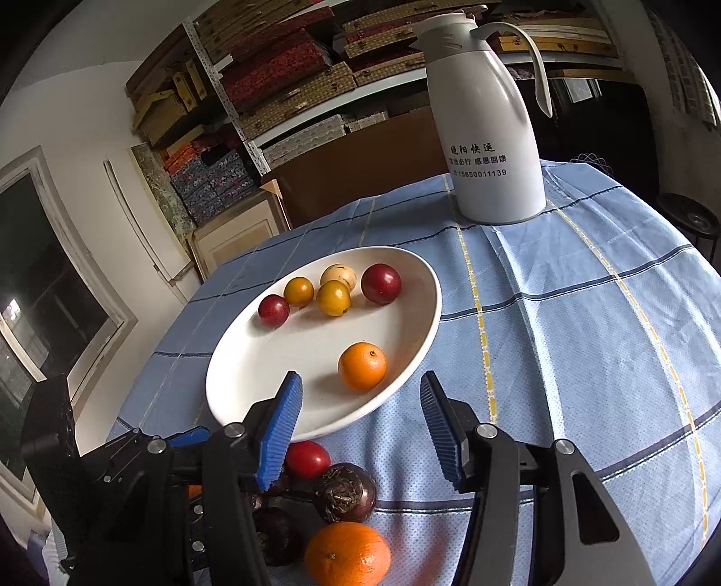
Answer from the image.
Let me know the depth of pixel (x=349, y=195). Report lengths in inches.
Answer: 44.3in
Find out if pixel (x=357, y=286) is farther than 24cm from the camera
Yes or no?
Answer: Yes
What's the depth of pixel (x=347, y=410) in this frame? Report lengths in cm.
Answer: 19.9cm
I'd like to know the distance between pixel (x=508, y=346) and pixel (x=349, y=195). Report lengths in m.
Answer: 1.074m
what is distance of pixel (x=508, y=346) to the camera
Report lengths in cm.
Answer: 19.6cm
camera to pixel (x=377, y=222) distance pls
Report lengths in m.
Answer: 0.484m
